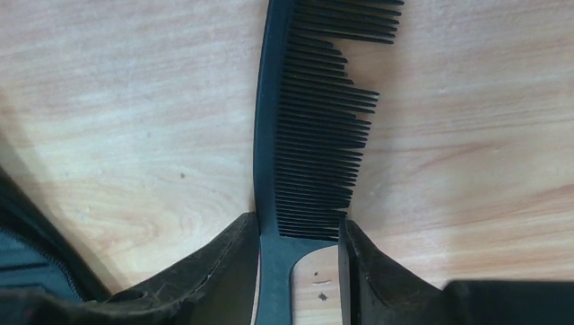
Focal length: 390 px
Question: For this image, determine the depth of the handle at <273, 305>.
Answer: ~0.181 meters.

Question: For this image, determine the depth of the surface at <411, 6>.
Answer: ~0.101 meters.

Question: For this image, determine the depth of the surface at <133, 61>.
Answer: ~0.121 meters.

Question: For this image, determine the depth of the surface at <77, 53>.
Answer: ~0.121 meters.

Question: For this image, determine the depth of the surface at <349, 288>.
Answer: ~0.103 meters.

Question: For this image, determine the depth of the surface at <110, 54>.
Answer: ~0.120 meters.

